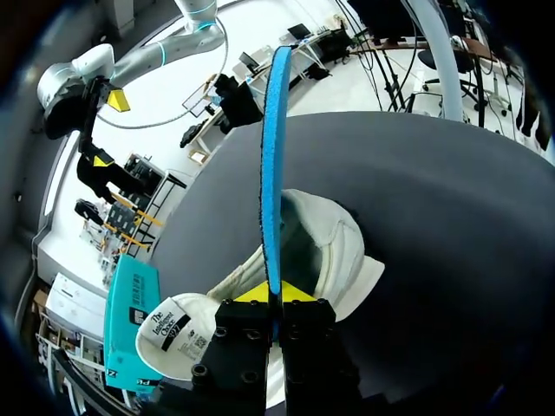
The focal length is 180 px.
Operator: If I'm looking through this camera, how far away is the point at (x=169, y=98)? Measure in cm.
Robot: Around 211.1 cm.
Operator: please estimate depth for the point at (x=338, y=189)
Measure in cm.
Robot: It's 24.8 cm away.
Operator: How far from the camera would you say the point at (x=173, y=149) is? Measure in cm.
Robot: 246.6 cm from the camera.
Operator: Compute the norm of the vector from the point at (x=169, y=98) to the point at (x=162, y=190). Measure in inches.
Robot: Approximately 60.8 in.
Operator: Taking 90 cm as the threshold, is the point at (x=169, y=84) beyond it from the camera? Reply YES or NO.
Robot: YES
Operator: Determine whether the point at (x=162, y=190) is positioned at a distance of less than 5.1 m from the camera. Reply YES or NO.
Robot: YES
